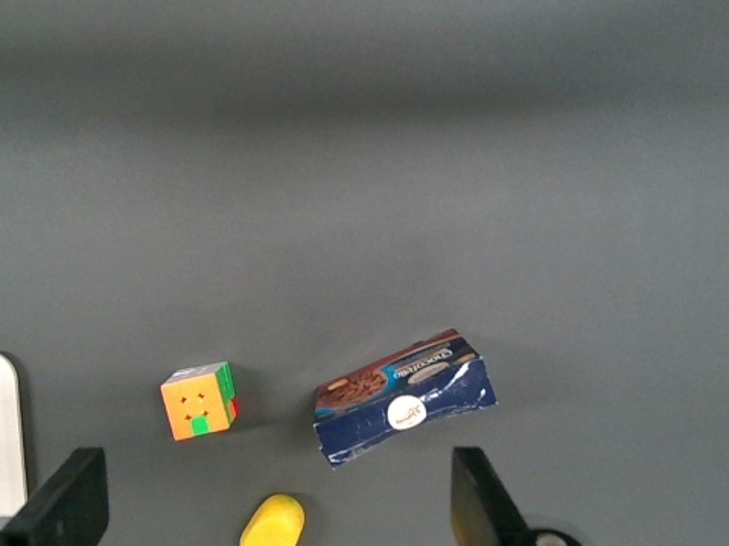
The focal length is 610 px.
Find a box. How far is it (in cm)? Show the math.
Pixel: (436, 377)
Edge pixels: (315, 428), (483, 362)
Size in the image = sqrt((483 - 315)^2 + (428 - 362)^2) = 180 px
Actual size: about 15.4 cm
Distance = focal length * actual size / size in the image = 610 * 15.4 / 180 = 52.2 cm
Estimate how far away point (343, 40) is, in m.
0.611
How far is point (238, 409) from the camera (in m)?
0.629
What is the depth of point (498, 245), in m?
0.616
